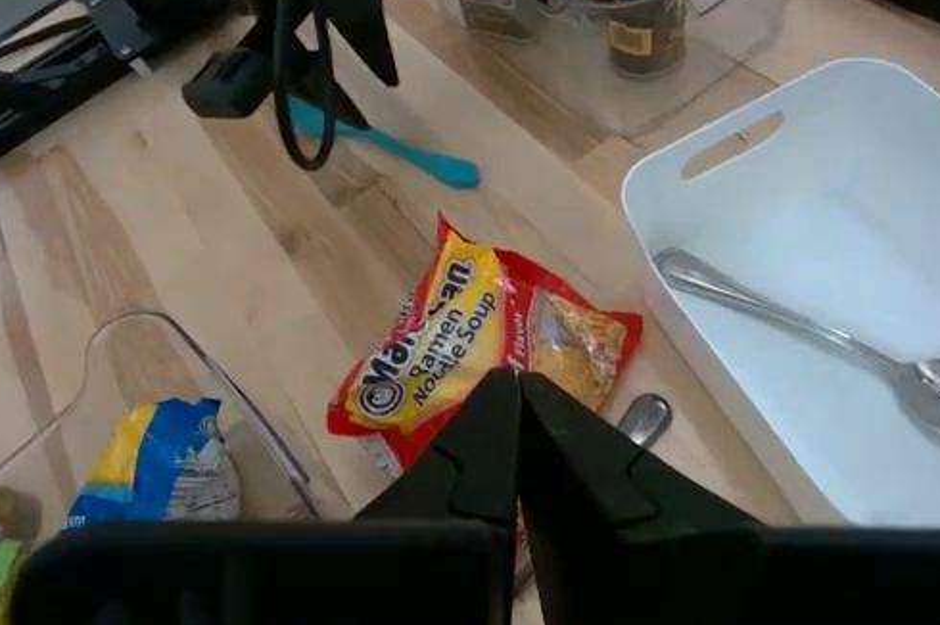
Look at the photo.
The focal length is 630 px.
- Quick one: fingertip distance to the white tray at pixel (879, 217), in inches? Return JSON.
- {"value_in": 11.6}
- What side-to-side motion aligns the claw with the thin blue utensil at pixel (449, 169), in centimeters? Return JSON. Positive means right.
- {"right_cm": -1.9}
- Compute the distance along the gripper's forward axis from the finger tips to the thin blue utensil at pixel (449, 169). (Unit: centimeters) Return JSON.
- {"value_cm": 31.6}
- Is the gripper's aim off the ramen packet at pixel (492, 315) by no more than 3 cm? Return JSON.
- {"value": false}
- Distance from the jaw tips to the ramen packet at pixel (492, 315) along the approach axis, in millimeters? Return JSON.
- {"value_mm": 169}
